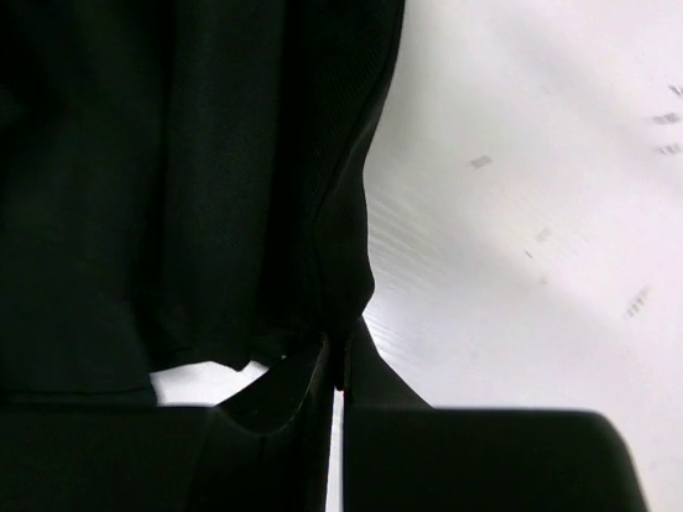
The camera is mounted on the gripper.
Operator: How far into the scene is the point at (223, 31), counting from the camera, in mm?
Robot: 140
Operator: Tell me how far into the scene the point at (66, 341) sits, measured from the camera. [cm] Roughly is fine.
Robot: 18
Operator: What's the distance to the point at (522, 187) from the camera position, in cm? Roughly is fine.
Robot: 19
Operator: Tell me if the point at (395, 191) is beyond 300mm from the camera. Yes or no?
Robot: No.
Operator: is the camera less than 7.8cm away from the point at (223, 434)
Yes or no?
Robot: Yes.
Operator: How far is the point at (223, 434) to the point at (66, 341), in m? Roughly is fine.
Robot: 0.17
